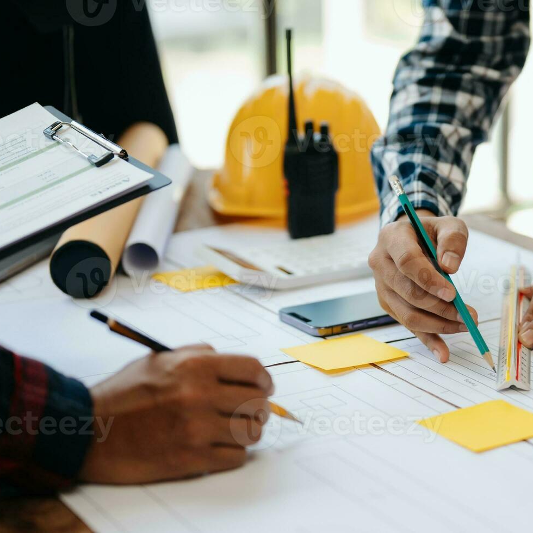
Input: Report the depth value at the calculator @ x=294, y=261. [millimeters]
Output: 1326mm
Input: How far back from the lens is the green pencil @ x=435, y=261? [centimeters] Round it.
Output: 108cm
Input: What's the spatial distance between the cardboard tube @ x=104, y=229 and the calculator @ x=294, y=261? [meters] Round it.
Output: 0.21m
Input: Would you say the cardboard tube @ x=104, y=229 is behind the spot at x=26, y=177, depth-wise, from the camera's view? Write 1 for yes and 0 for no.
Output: 1
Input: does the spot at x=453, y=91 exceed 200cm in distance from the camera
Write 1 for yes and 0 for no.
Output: 0
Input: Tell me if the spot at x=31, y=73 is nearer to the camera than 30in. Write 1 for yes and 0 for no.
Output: 0
